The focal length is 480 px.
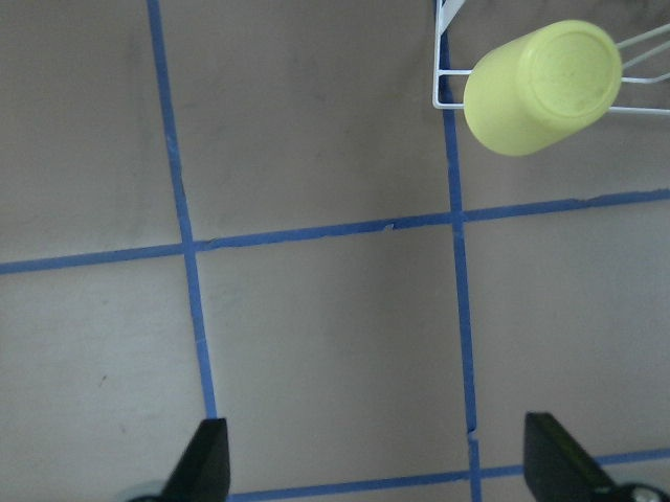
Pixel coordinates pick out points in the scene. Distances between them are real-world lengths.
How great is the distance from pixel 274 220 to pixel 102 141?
16.3 centimetres

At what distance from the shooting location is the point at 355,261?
430 mm

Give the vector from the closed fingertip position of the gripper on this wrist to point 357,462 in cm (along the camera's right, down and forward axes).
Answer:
(0.5, 14.2, 29.4)

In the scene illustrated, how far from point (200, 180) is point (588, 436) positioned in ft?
1.39

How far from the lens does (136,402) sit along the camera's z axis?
447 millimetres

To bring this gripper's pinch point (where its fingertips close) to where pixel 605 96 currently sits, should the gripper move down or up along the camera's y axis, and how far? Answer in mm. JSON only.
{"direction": "up", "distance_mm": 141}

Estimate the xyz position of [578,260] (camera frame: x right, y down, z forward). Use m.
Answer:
(0.210, 0.011, 0.428)

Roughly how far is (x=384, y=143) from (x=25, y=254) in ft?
1.09

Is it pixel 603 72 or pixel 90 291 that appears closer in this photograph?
pixel 603 72

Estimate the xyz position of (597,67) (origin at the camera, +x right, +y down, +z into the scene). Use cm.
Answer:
(13.7, -9.6, 25.7)

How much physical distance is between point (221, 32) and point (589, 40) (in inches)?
11.27

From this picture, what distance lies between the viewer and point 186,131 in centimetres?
41.6

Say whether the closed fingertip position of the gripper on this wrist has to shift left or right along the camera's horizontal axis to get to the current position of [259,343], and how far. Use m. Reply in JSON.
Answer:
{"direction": "left", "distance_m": 0.085}

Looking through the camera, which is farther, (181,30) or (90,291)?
(90,291)

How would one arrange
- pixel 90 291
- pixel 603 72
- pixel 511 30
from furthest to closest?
pixel 90 291
pixel 511 30
pixel 603 72

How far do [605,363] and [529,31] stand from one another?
30.1 cm

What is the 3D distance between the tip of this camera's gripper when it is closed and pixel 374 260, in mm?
275

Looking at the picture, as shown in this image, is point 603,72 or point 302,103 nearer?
point 603,72

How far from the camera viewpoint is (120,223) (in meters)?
0.43

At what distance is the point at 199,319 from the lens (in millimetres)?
437

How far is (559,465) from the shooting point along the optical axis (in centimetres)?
12.2

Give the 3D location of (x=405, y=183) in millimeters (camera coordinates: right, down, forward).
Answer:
(56, -56, 421)

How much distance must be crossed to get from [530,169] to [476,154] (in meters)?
0.05

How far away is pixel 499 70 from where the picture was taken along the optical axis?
28.3 cm

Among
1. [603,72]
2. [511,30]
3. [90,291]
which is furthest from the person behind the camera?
[90,291]

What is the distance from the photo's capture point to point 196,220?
0.43 meters

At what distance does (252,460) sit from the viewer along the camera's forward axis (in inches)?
17.87
